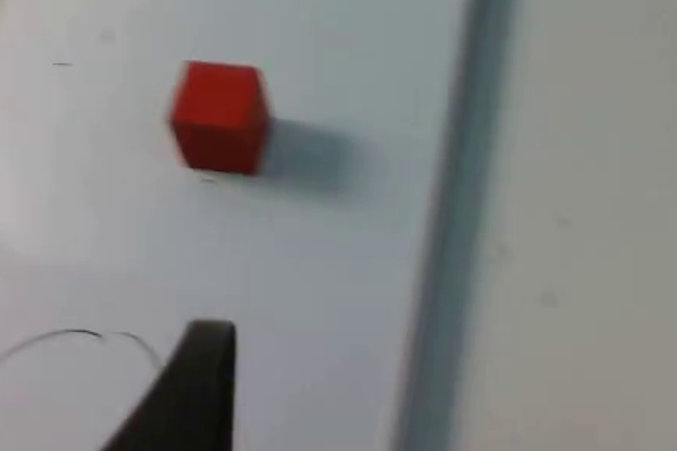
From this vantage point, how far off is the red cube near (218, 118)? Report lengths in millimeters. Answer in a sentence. The red cube near (218, 118) is at a depth of 580 millimeters.
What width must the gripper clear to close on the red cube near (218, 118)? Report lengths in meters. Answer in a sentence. The span of the red cube near (218, 118) from edge to edge is 0.064 meters.
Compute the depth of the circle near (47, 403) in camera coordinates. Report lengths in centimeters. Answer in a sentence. The camera is separated from the circle near (47, 403) by 53.8 centimeters.
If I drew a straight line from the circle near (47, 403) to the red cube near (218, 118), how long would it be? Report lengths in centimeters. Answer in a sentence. The direct distance between the circle near (47, 403) and the red cube near (218, 118) works out to 19.4 centimeters.
